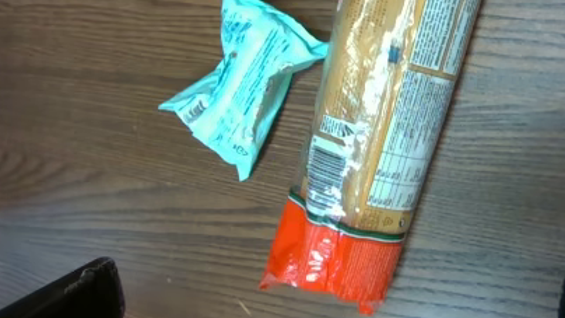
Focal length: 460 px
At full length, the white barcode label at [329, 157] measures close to 43 mm.
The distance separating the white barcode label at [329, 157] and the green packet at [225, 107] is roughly 92 mm.
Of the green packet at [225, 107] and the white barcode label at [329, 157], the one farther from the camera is the green packet.
